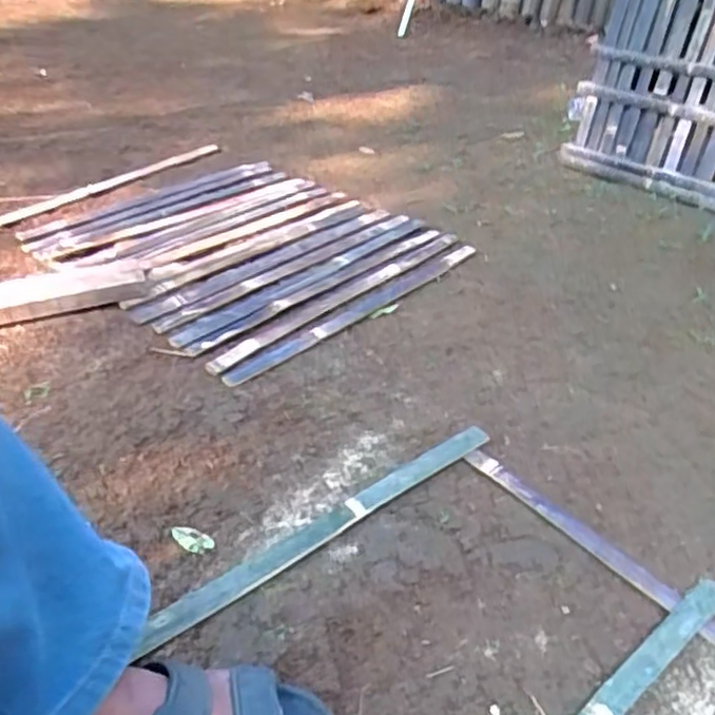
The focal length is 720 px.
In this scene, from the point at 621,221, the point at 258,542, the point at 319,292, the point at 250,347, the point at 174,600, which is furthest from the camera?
the point at 621,221

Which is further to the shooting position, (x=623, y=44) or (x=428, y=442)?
(x=623, y=44)

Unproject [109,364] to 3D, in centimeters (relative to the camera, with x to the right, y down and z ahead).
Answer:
(-38.6, 1.1, 111.5)

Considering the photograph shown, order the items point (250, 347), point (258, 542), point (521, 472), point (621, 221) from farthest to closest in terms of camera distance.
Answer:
point (621, 221)
point (250, 347)
point (521, 472)
point (258, 542)

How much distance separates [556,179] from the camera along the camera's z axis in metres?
1.91

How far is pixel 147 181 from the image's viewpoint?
68.28 inches

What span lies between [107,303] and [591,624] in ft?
2.98

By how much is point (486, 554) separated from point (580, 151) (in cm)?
144.5

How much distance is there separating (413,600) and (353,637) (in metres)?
0.08

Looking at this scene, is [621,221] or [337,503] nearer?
[337,503]

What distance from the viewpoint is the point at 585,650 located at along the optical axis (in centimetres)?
75.4

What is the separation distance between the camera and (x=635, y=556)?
86.4 cm

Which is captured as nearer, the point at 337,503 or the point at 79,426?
the point at 337,503

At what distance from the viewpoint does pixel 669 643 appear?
0.75 metres

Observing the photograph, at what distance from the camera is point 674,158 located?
1.82m

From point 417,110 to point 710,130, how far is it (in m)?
0.86

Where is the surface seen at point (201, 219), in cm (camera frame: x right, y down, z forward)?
(-34.0, -30.1, 156.7)

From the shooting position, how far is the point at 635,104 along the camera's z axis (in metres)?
1.85

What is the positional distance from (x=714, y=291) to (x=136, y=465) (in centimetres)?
115.1

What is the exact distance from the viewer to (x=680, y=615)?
78.2cm

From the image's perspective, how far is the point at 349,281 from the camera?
1357 millimetres

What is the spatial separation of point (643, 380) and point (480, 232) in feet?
1.83

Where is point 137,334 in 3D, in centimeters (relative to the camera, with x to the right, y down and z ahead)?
(-36.3, -3.7, 118.5)
